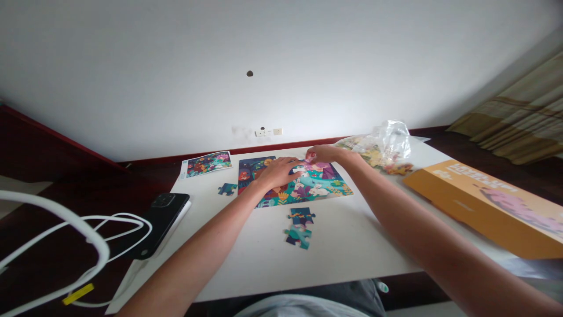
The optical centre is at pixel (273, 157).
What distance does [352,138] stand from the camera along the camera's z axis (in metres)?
0.51

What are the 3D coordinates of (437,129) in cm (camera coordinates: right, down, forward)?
(183.4, -42.1, 151.9)

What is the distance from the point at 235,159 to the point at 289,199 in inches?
10.95

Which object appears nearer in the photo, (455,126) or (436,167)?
(436,167)

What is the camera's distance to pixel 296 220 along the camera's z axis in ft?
1.05

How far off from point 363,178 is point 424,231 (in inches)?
5.13

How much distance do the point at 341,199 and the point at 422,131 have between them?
1.89 metres

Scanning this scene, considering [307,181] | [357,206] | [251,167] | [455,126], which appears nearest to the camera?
[357,206]

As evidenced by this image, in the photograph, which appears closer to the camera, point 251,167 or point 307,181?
point 307,181

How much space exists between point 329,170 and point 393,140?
0.23 metres

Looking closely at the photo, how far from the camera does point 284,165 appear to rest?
0.40m

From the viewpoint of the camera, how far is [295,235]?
11.59 inches

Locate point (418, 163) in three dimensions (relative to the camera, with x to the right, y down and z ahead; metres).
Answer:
(0.427, 0.022, 0.402)

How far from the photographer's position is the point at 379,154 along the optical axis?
0.39 metres

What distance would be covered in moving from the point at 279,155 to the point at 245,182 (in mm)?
188

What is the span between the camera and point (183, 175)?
0.47m

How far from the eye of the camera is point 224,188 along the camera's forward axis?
408mm

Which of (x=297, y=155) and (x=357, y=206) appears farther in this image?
(x=297, y=155)

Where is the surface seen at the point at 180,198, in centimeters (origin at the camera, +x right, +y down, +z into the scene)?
(-24.1, 14.0, 35.2)

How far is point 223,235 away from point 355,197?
0.33 meters

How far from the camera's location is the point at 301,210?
33.7 centimetres

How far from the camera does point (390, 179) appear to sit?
0.39m

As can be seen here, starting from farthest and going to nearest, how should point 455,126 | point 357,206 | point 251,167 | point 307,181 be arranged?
point 455,126 → point 251,167 → point 307,181 → point 357,206
